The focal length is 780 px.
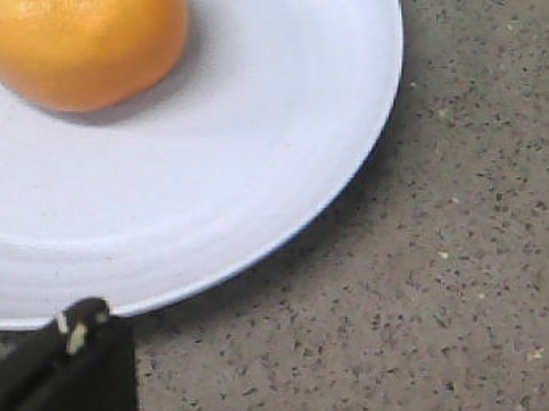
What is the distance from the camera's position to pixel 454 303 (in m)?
0.258

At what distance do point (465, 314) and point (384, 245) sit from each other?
36 millimetres

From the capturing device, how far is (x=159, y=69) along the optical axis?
28.4 cm

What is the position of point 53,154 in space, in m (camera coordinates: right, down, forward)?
(-0.078, -0.019, 0.291)

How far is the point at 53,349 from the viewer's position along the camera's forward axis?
0.101 meters

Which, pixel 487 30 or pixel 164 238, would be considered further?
pixel 487 30

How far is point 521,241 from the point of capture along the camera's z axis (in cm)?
26.7

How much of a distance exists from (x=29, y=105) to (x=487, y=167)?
172 millimetres

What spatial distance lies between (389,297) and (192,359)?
6.5 cm

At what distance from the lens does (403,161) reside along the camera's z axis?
0.286 metres

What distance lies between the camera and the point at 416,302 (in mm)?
258

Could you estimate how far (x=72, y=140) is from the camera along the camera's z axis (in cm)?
29.4

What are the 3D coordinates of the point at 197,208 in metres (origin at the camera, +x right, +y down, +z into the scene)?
(-0.026, 0.001, 0.275)

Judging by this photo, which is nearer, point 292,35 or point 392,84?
point 392,84

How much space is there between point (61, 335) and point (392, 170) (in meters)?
0.195

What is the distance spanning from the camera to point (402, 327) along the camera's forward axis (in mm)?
254

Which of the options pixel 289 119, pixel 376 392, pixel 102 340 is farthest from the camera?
pixel 289 119

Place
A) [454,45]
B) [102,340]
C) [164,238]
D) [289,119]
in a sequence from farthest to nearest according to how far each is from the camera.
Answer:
[454,45], [289,119], [164,238], [102,340]

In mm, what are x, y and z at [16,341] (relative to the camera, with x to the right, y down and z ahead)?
(-79, 42, 260)

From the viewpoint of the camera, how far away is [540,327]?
0.252 metres

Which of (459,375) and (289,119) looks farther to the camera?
(289,119)

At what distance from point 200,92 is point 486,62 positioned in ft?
0.377

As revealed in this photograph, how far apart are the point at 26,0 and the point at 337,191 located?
11.8 cm
